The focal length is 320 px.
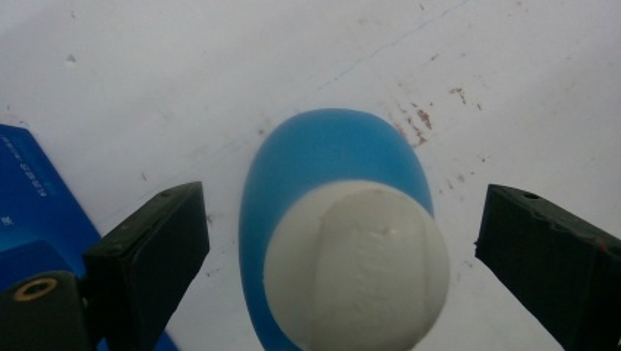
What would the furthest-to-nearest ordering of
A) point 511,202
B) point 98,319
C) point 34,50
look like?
point 34,50 → point 511,202 → point 98,319

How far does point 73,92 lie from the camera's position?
235mm

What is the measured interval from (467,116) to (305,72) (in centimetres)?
13.0

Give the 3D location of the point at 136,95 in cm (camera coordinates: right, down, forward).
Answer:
(-13.0, -6.0, 23.6)

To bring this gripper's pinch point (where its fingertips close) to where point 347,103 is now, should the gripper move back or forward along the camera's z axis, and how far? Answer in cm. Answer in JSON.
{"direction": "forward", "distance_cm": 12.8}

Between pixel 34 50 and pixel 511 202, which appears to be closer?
pixel 511 202

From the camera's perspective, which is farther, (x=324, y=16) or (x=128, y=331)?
(x=324, y=16)

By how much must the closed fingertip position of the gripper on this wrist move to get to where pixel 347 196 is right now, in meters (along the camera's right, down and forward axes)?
(-0.004, -0.004, -0.065)

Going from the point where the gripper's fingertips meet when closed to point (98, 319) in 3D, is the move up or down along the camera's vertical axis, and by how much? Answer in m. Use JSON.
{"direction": "down", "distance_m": 0.021}

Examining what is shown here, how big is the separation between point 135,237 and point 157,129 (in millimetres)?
194

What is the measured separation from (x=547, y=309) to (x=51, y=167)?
29.4 centimetres

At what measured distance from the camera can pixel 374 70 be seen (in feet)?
0.79

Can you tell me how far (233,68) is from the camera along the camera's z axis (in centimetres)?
23.8

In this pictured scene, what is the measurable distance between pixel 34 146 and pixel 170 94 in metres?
0.10

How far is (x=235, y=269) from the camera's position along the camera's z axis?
242mm

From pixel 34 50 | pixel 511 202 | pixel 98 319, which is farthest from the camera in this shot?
pixel 34 50

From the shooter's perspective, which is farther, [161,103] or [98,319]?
[161,103]

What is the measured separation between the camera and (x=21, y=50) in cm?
23.3

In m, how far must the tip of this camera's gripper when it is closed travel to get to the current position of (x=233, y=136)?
0.15

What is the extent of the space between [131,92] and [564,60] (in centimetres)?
33.4

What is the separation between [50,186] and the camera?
0.22m

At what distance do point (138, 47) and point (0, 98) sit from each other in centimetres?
10.7

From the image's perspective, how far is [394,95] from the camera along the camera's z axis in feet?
0.80

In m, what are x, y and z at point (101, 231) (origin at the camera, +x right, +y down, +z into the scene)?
(-0.158, 0.042, 0.238)

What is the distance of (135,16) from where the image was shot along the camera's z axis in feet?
0.77

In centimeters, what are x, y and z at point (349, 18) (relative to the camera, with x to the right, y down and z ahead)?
(2.9, -12.0, 24.0)

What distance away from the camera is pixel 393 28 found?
0.24 metres
